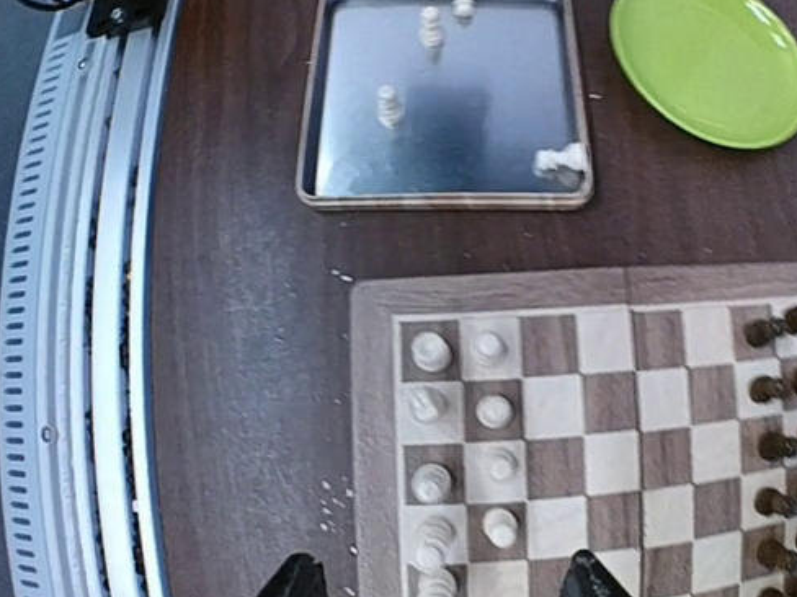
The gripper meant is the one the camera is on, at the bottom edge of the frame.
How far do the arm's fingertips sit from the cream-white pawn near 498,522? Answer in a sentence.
The gap is 16.8cm.
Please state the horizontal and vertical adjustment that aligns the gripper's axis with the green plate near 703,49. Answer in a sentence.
It's 18.5cm to the right and 10.3cm up.
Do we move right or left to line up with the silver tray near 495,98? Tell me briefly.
The silver tray near 495,98? right.
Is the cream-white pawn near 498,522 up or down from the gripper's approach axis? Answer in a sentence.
Move down.
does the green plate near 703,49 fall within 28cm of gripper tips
nope
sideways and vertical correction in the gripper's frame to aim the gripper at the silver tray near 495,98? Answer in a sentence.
It's 3.6cm to the right and 5.9cm up.
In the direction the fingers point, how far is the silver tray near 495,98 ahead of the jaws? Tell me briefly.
28.4cm from the fingertips.
